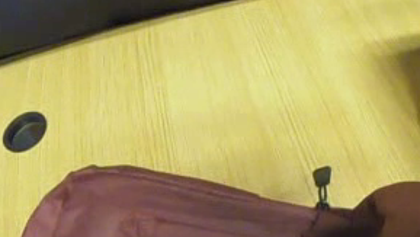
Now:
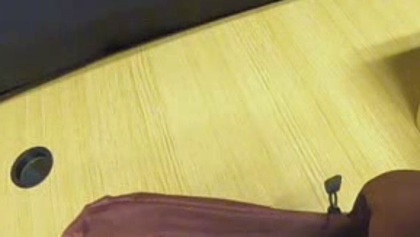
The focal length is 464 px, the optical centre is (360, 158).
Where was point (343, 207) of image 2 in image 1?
[336, 203]
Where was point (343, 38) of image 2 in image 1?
[354, 29]
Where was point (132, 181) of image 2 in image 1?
[123, 154]
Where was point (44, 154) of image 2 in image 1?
[39, 120]
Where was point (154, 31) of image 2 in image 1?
[165, 7]
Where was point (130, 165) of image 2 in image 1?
[122, 138]
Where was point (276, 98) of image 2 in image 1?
[279, 84]
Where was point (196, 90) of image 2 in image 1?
[199, 70]
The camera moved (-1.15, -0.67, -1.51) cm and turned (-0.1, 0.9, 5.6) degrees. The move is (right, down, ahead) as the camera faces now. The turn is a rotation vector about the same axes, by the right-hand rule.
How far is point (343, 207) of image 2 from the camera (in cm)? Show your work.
In image 1: (336, 203)
Lens distortion: too large to triangulate
Depth ≈ 43.7 cm
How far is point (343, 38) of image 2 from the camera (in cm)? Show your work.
In image 1: (354, 29)
Lens distortion: too large to triangulate
Depth ≈ 56.1 cm
